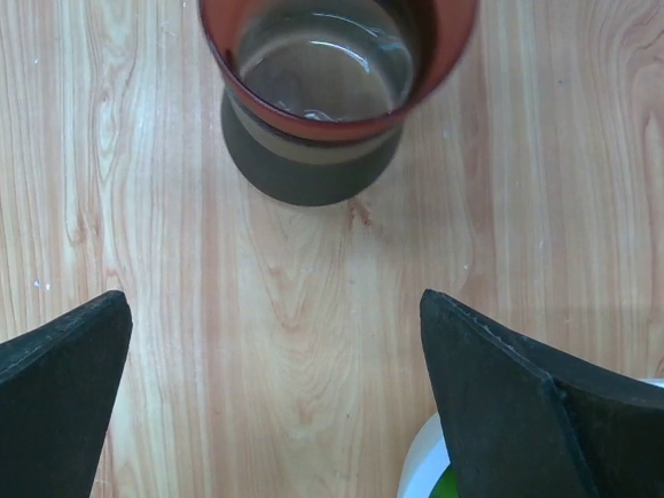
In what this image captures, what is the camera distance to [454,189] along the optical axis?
26.2cm

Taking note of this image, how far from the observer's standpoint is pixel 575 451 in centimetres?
7.7

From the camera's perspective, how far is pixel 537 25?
26.6cm

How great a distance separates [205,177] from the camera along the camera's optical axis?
0.820ft

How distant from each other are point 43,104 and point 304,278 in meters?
0.17

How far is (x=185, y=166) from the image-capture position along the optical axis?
0.25m

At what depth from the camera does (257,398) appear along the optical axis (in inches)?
9.94

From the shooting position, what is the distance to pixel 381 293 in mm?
259

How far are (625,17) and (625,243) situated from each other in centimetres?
11.7

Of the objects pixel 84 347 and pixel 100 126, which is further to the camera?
pixel 100 126

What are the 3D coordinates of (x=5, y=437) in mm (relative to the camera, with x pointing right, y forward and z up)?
(-56, 77, -32)

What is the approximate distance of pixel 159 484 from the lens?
248mm

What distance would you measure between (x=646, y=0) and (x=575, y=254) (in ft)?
0.45

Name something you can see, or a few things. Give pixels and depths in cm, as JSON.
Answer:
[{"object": "dripper", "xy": [327, 62], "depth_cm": 25.6}]

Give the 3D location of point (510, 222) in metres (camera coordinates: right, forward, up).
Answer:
(0.091, 0.265, 0.014)

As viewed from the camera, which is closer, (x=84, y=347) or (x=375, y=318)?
(x=84, y=347)

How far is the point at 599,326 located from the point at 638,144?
0.10 metres
